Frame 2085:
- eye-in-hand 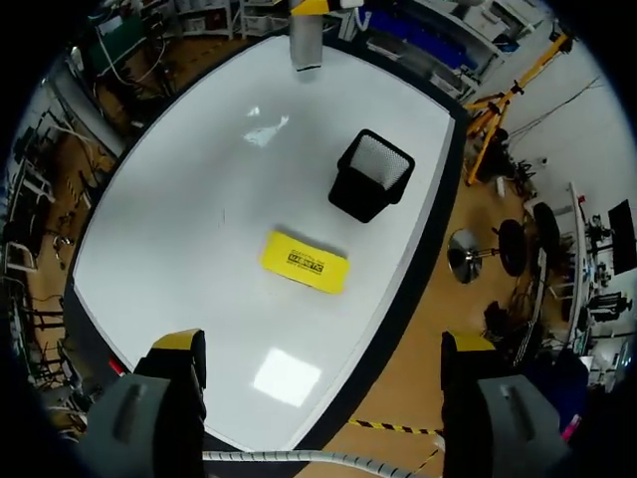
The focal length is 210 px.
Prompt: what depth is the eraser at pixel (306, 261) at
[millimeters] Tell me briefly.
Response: 261 mm, roughly.

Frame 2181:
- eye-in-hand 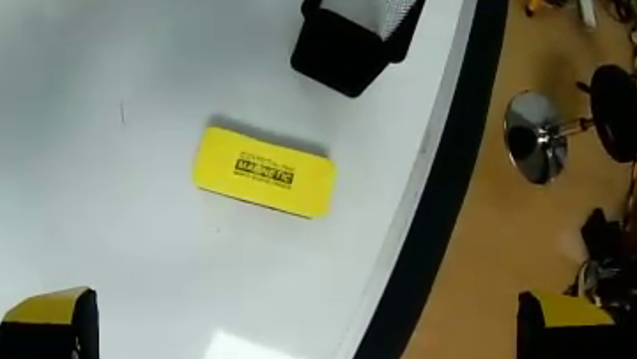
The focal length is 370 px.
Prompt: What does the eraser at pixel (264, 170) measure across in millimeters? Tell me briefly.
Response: It's about 48 mm across.

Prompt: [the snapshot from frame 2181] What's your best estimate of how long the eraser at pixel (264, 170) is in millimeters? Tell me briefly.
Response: I make the eraser at pixel (264, 170) about 109 mm.

